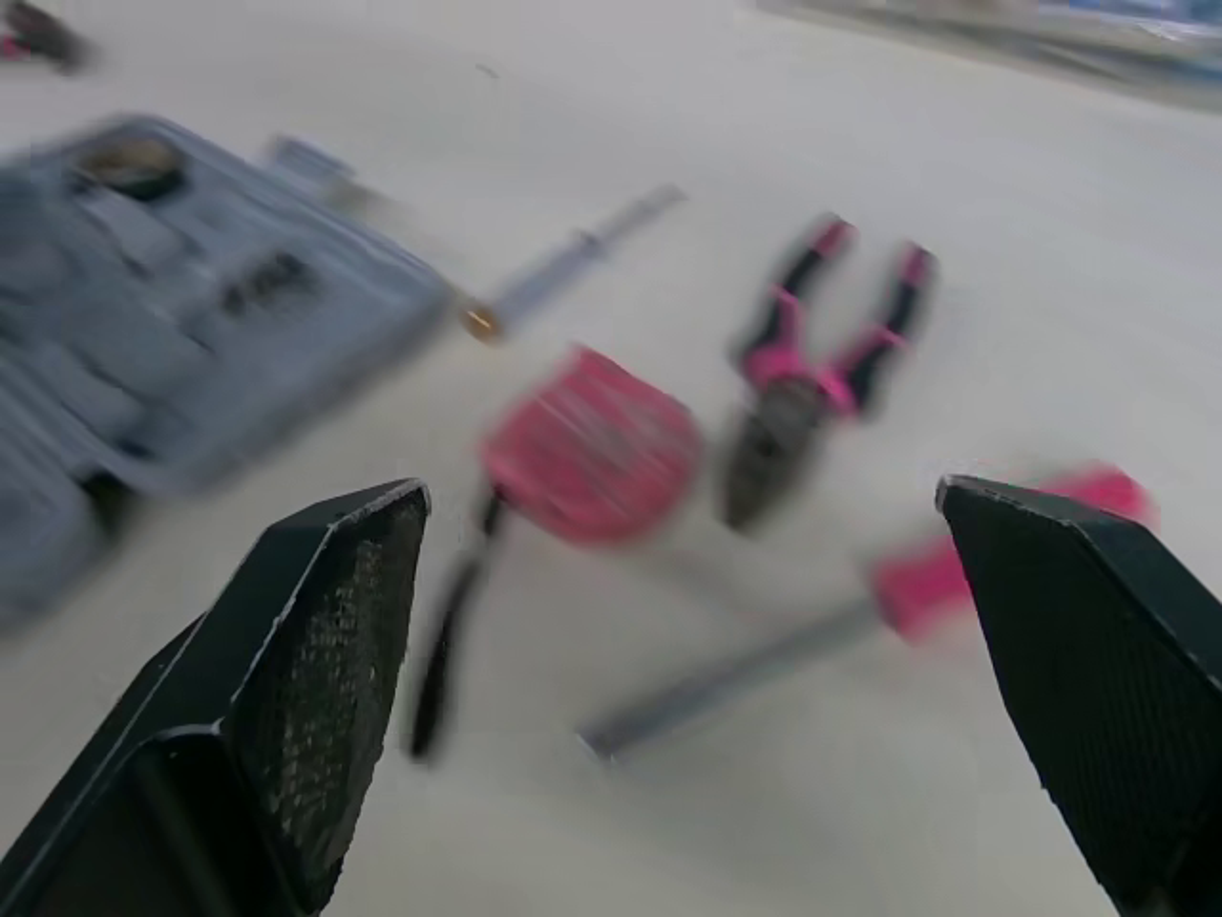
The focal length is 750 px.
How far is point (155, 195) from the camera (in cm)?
31.7
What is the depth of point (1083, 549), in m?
0.071
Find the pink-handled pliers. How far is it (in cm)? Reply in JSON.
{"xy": [795, 390], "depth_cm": 24.8}
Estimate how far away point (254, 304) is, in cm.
28.4
